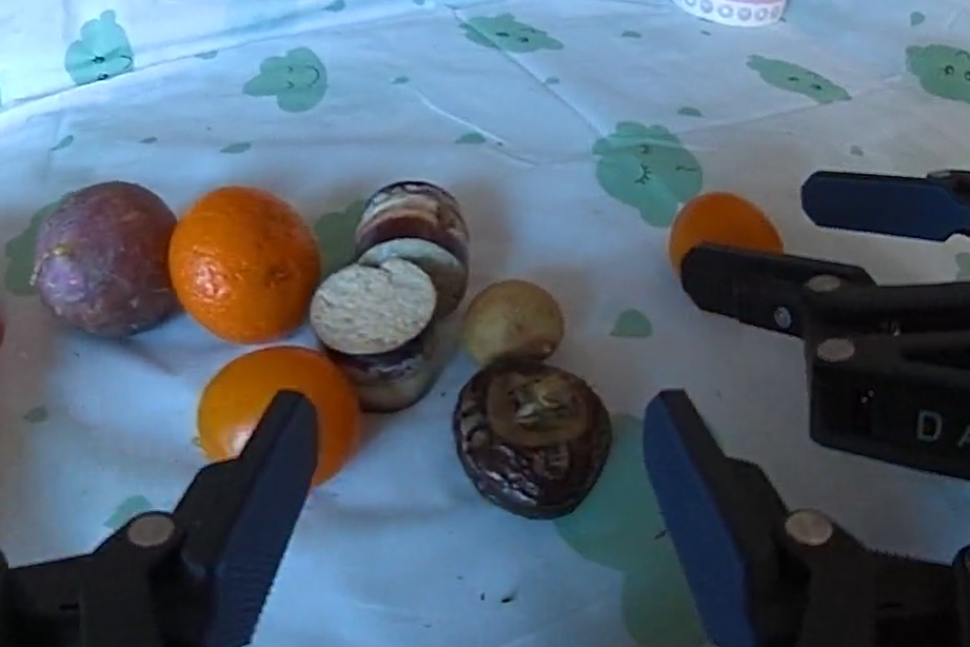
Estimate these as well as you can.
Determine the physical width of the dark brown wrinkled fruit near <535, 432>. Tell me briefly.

Somewhere near 3.7 centimetres.

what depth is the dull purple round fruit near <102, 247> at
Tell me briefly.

Estimated at 15.9 centimetres.

